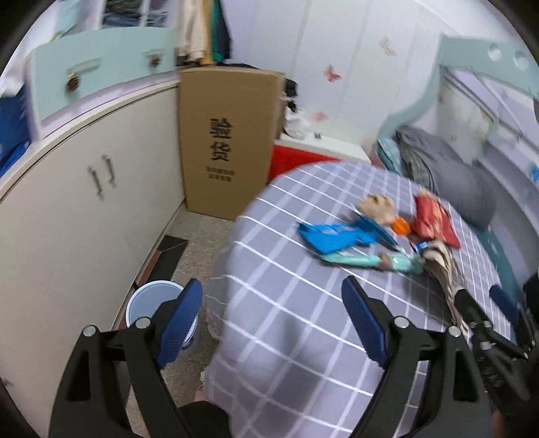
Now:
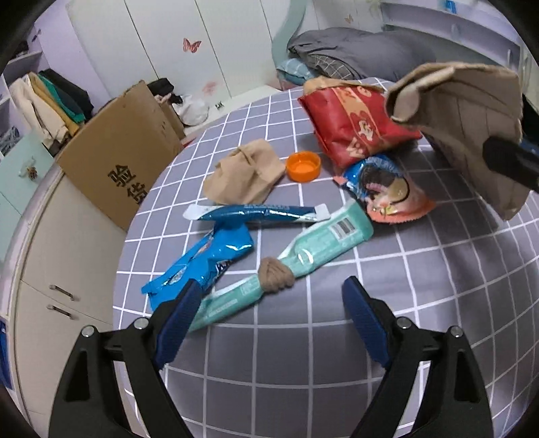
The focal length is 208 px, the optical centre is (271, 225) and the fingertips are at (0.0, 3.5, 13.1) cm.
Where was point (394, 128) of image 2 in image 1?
[447, 235]
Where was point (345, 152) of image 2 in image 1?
[426, 231]
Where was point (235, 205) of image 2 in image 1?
[374, 221]
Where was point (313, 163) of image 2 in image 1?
[404, 227]
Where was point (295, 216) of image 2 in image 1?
[393, 244]
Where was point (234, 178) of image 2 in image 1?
[379, 209]
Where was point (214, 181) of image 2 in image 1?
[370, 203]
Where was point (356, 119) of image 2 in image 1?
[435, 219]
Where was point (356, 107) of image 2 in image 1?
[437, 214]
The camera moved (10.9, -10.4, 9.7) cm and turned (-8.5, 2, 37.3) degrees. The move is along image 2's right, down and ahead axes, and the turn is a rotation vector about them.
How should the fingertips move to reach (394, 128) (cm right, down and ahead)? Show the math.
In image 1: (447, 235)
Lens distortion: too large to triangulate
Depth by eye ≈ 15.5 cm
Right of the camera ≈ 11.6 cm
Down from the camera ≈ -9.1 cm
From the fingertips = (right, down, depth) − fingertips = (11.6, -9.1, 15.5) − (0.0, 3.5, 13.1) = (11.6, -12.6, 2.4) cm
Between the fingers? no
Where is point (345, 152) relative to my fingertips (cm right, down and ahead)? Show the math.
In image 1: (426, 231)
Lens distortion: too large to triangulate
Depth by eye ≈ 15.0 cm
Right of the camera ≈ 5.9 cm
Down from the camera ≈ -5.8 cm
From the fingertips = (right, down, depth) − fingertips = (5.9, -5.8, 15.0) − (0.0, 3.5, 13.1) = (5.9, -9.3, 1.9) cm
Between the fingers? no
